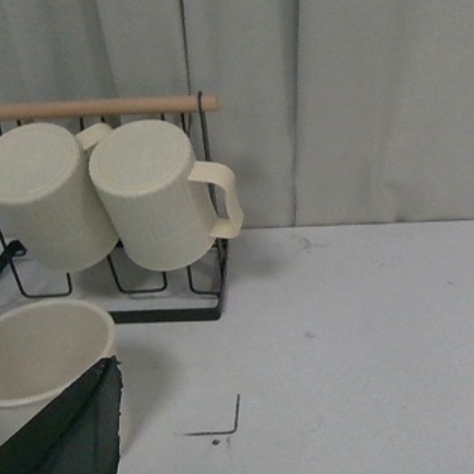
[request] Is there more horizontal room between the cup and the left edge of the photo than between it and the right edge? Format: JSON
[reply] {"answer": "no"}
[request] Want the cup closer to the image centre? Push it from which side, right or left? Format: JSON
[reply] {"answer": "left"}
